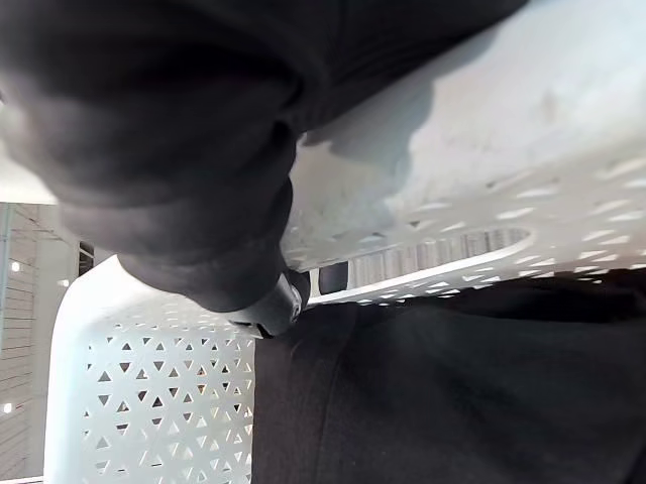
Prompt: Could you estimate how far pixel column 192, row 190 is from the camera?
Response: Approx. 4.7 cm

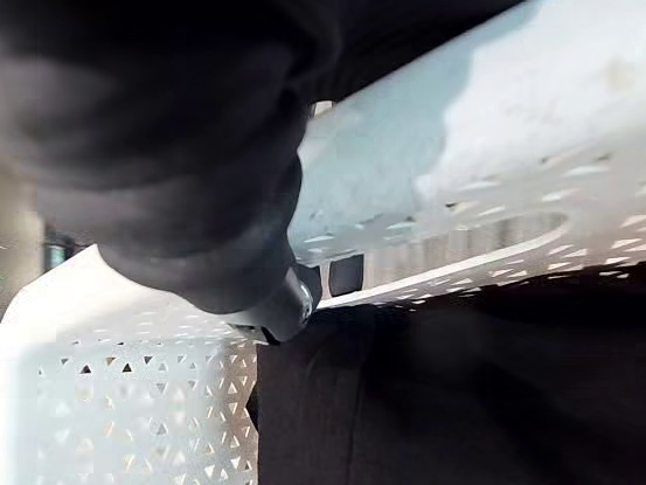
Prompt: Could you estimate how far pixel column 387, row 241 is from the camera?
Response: Approx. 9.1 cm

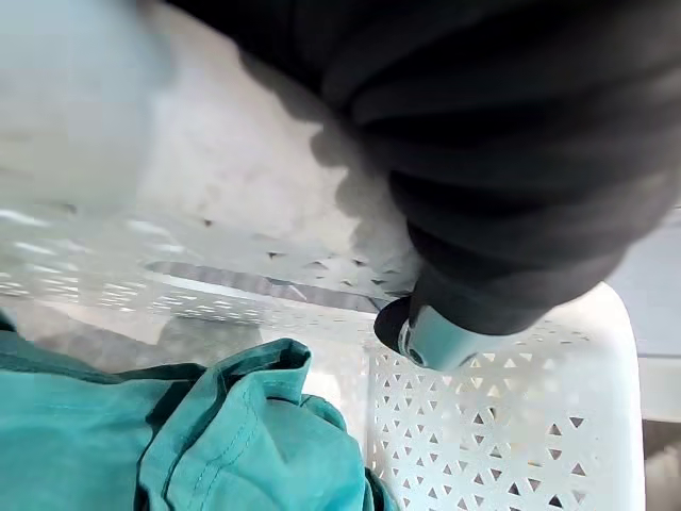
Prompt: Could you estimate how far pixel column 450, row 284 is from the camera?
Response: Approx. 7.2 cm

